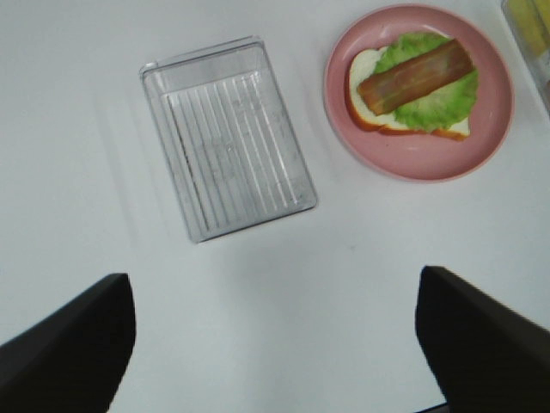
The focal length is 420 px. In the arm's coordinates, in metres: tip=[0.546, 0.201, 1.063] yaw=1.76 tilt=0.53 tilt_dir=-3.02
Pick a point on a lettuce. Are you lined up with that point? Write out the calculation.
Lettuce: pixel (440, 109)
Going straight down, the gripper lands at: (252, 268)
Offset right in the picture ≈ 0.199 m
Offset up in the picture ≈ 0.173 m
Picture right, in the arm's axes = (cos(yaw), sin(yaw)) = (cos(1.76), sin(1.76)) = (-0.188, 0.982)
Picture up, in the arm's axes = (-sin(yaw), cos(yaw)) = (-0.982, -0.188)
Move = offset right × picture right + offset up × picture up = 0.199 × (-0.188, 0.982) + 0.173 × (-0.982, -0.188) = (-0.207, 0.163) m
Target = tip + move = (0.546, 0.201) + (-0.207, 0.163) = (0.339, 0.364) m
Distance to move = √((-0.207)² + 0.163²) = 0.263 m
Lined up (within 0.02 m)? 0.263 ≥ 0.02, so no
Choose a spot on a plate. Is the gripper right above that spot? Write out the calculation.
Plate: pixel (424, 157)
Going straight down, the gripper lands at: (252, 268)
Offset right in the picture ≈ 0.190 m
Offset up in the picture ≈ 0.126 m
Picture right, in the arm's axes = (cos(yaw), sin(yaw)) = (cos(1.76), sin(1.76)) = (-0.188, 0.982)
Picture up, in the arm's axes = (-sin(yaw), cos(yaw)) = (-0.982, -0.188)
Move = offset right × picture right + offset up × picture up = 0.190 × (-0.188, 0.982) + 0.126 × (-0.982, -0.188) = (-0.159, 0.163) m
Target = tip + move = (0.546, 0.201) + (-0.159, 0.163) = (0.387, 0.364) m
Distance to move = √((-0.159)² + 0.163²) = 0.228 m
Lined up (within 0.02 m)? 0.228 ≥ 0.02, so no
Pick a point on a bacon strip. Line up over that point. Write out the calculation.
Bacon strip: pixel (415, 77)
Going straight down, the gripper lands at: (252, 268)
Offset right in the picture ≈ 0.170 m
Offset up in the picture ≈ 0.205 m
Picture right, in the arm's axes = (cos(yaw), sin(yaw)) = (cos(1.76), sin(1.76)) = (-0.188, 0.982)
Picture up, in the arm's axes = (-sin(yaw), cos(yaw)) = (-0.982, -0.188)
Move = offset right × picture right + offset up × picture up = 0.170 × (-0.188, 0.982) + 0.205 × (-0.982, -0.188) = (-0.233, 0.128) m
Target = tip + move = (0.546, 0.201) + (-0.233, 0.128) = (0.313, 0.329) m
Distance to move = √((-0.233)² + 0.128²) = 0.266 m
Lined up before moving (within 0.02 m)? 0.266 ≥ 0.02, so no
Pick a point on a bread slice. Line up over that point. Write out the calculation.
Bread slice: pixel (363, 64)
Going straight down, the gripper lands at: (252, 268)
Offset right in the picture ≈ 0.119 m
Offset up in the picture ≈ 0.226 m
Picture right, in the arm's axes = (cos(yaw), sin(yaw)) = (cos(1.76), sin(1.76)) = (-0.188, 0.982)
Picture up, in the arm's axes = (-sin(yaw), cos(yaw)) = (-0.982, -0.188)
Move = offset right × picture right + offset up × picture up = 0.119 × (-0.188, 0.982) + 0.226 × (-0.982, -0.188) = (-0.244, 0.074) m
Target = tip + move = (0.546, 0.201) + (-0.244, 0.074) = (0.302, 0.275) m
Distance to move = √((-0.244)² + 0.074²) = 0.255 m
Lined up before moving (within 0.02 m)? 0.255 ≥ 0.02, so no
